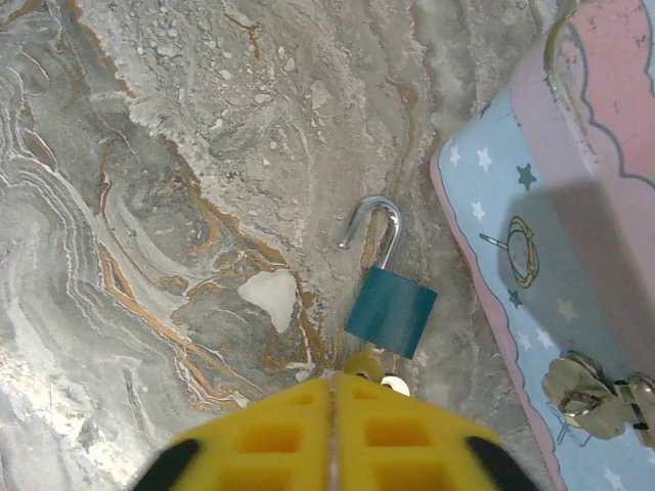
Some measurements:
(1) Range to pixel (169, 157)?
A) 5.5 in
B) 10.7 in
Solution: A) 5.5 in
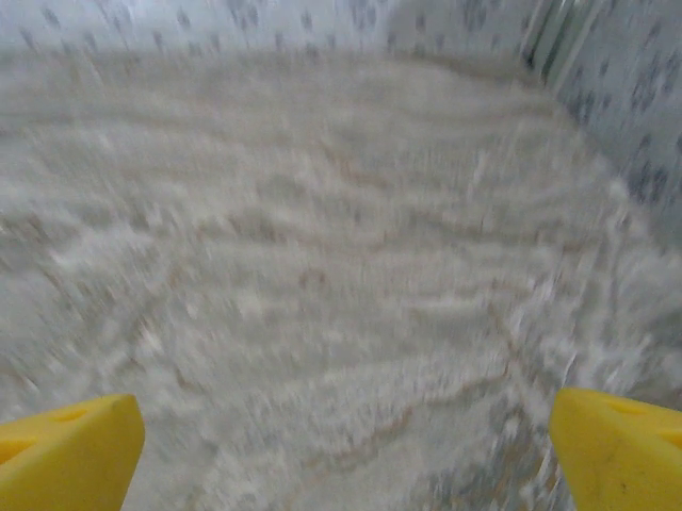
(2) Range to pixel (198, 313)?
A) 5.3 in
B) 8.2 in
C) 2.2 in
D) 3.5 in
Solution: B) 8.2 in
